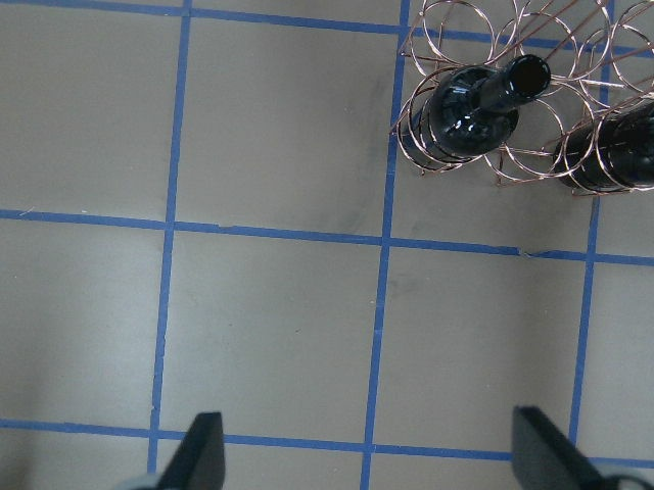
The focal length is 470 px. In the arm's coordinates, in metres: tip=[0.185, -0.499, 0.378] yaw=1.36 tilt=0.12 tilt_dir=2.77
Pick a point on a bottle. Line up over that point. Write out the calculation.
Bottle: pixel (468, 116)
Where the gripper would land: (335, 304)
Offset right in the image ≈ 0.098 m
Offset up in the image ≈ 0.158 m
Image right, in the arm's axes = (cos(yaw), sin(yaw)) = (cos(1.36), sin(1.36)) = (0.209, 0.978)
Image up, in the arm's axes = (-sin(yaw), cos(yaw)) = (-0.978, 0.209)
Move = offset right × image right + offset up × image up = 0.098 × (0.209, 0.978) + 0.158 × (-0.978, 0.209) = (-0.134, 0.129) m
Target = tip + move = (0.185, -0.499) + (-0.134, 0.129) = (0.051, -0.370) m
Length of the move = √((-0.134)² + 0.129²) = 0.186 m
Lined up before moving (within 0.02 m)? 0.186 ≥ 0.02, so no
